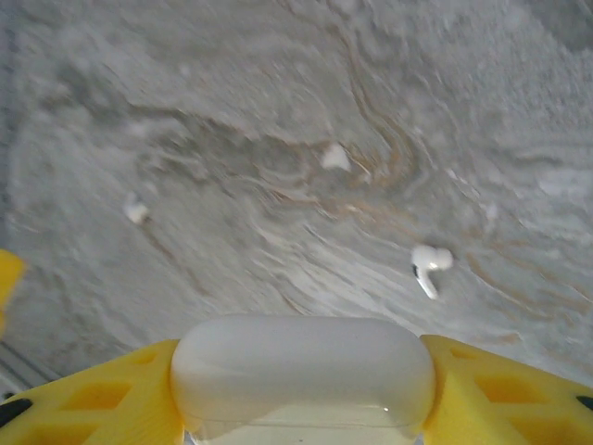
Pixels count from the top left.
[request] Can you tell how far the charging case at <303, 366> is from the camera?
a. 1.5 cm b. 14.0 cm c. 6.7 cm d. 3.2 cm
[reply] c.
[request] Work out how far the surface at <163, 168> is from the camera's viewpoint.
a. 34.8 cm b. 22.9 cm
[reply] a.
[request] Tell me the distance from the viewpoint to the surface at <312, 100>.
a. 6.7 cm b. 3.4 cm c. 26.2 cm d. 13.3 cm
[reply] c.
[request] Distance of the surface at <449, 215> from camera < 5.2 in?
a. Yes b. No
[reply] b.
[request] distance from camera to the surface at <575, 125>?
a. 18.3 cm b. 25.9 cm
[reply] a.
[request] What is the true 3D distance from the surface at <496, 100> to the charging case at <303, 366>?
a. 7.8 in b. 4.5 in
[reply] a.
